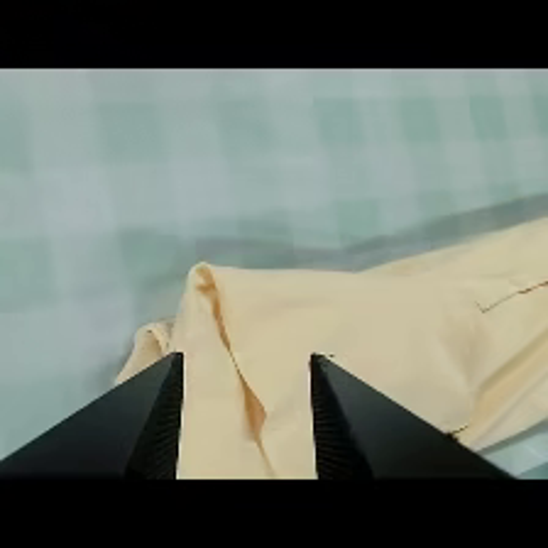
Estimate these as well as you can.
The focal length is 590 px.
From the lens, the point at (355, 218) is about 0.420 m away.
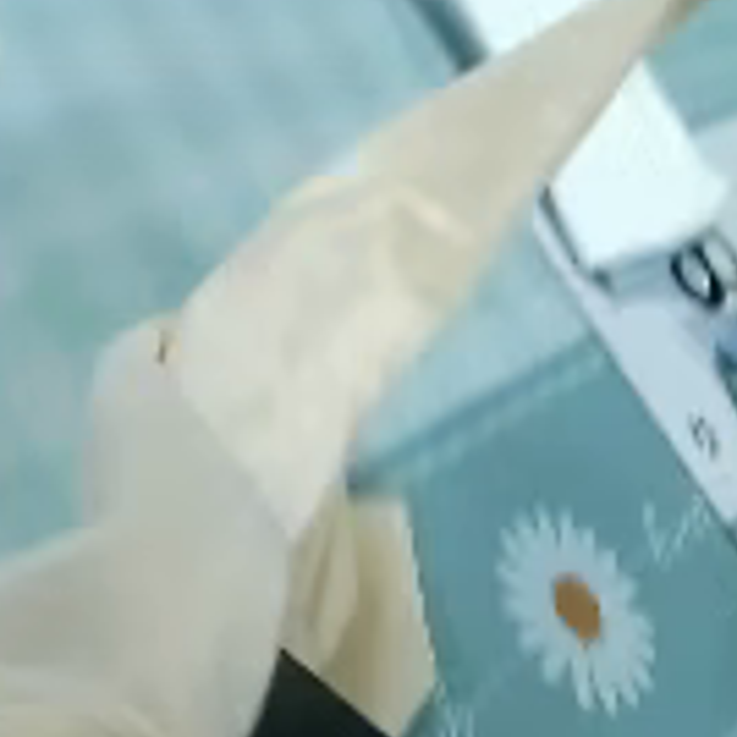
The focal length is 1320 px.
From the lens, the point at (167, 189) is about 0.734 m away.
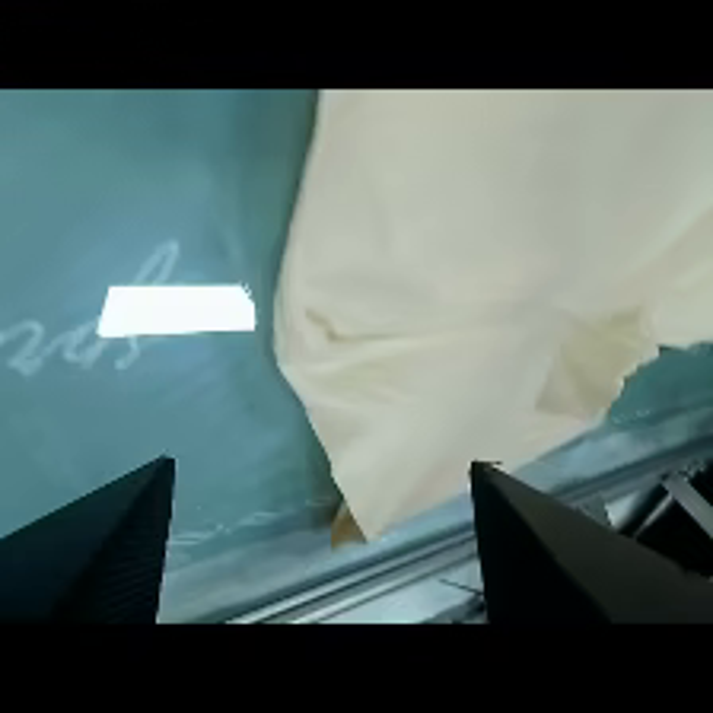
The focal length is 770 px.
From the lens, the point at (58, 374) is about 0.235 m away.
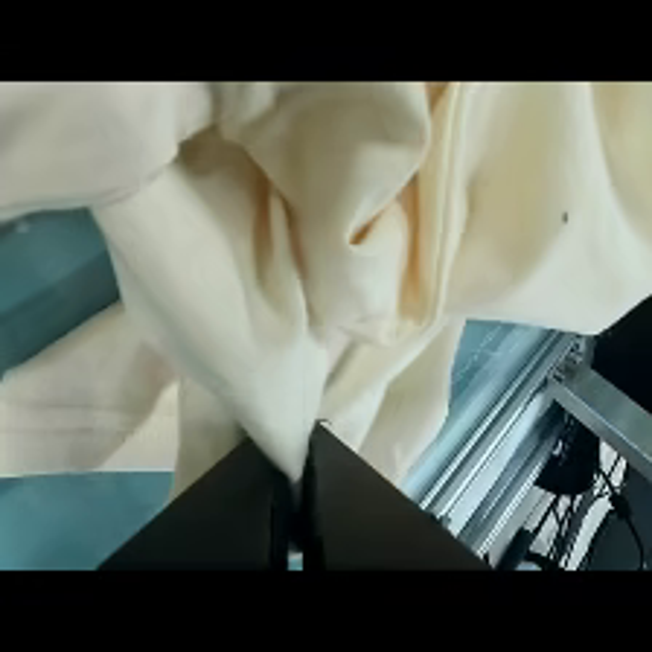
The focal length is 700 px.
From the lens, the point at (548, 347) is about 0.468 m away.
